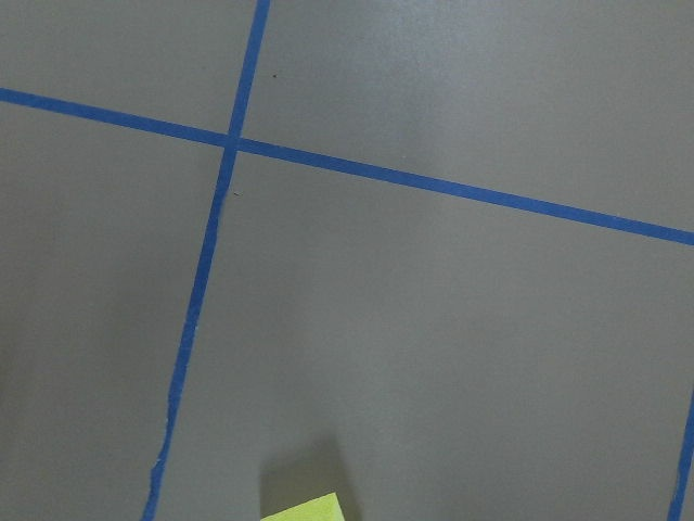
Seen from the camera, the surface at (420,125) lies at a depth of 388 mm.
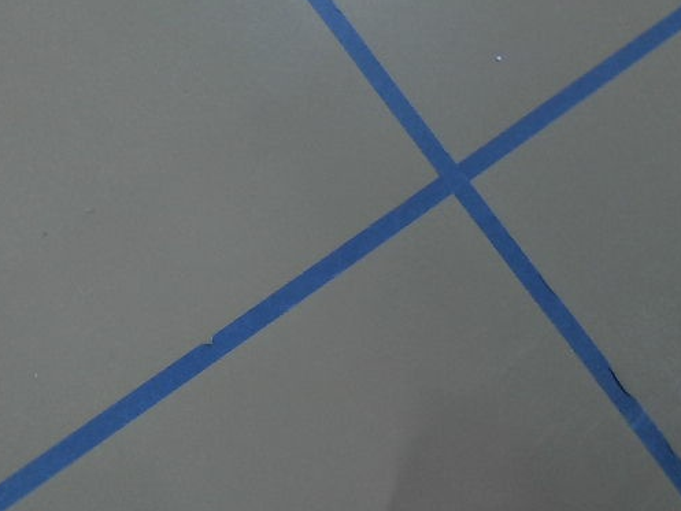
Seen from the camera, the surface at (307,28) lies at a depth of 306 mm.
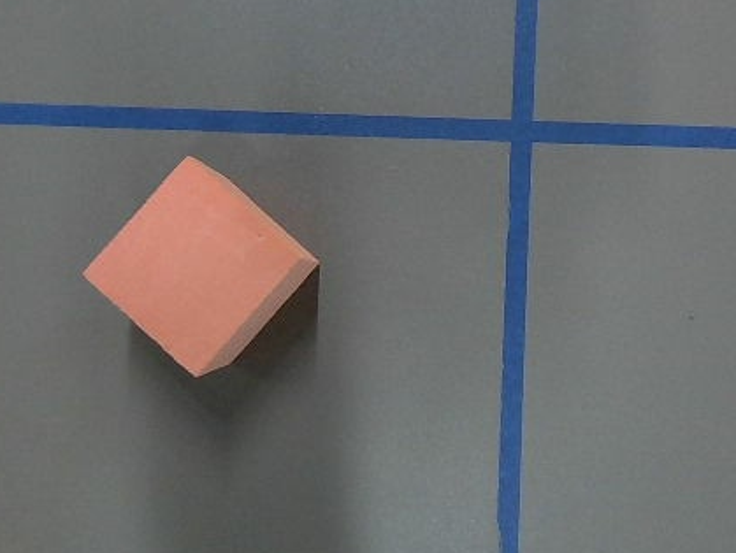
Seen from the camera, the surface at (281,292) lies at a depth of 327 mm.
